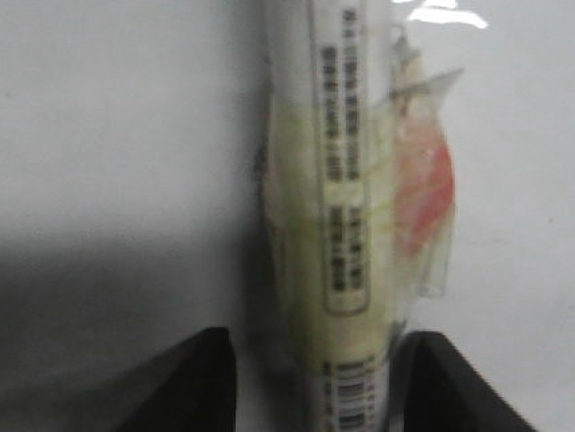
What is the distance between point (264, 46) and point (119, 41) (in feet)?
0.07

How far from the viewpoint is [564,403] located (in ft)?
0.43

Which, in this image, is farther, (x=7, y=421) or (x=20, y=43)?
(x=7, y=421)

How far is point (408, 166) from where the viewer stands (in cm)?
9.0

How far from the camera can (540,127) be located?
4.20 inches

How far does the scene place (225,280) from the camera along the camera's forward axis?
0.376ft

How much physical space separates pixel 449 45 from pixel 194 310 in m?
0.06

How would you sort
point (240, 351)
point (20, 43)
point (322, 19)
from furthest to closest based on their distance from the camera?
point (240, 351)
point (20, 43)
point (322, 19)

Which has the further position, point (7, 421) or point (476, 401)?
point (7, 421)

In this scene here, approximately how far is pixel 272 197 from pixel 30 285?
0.158ft

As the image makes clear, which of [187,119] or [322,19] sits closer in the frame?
[322,19]

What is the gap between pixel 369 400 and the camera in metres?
0.10

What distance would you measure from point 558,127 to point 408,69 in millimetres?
29

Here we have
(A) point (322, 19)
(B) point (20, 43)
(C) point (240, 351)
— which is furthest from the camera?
(C) point (240, 351)

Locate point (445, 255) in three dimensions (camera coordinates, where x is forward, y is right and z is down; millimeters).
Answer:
(112, 27, 7)

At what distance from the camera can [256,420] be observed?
0.417 feet

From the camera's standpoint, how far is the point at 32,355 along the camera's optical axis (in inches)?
4.65

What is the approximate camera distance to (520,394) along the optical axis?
5.05 inches

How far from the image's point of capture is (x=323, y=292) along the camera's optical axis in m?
0.09

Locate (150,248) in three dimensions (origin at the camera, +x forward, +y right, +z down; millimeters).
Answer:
(111, -23, 5)

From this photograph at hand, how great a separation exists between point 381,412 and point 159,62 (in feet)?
0.21

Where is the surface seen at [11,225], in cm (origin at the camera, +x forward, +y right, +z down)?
(10.8, -4.4, 0.1)

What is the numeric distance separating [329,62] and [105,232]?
5.2 centimetres
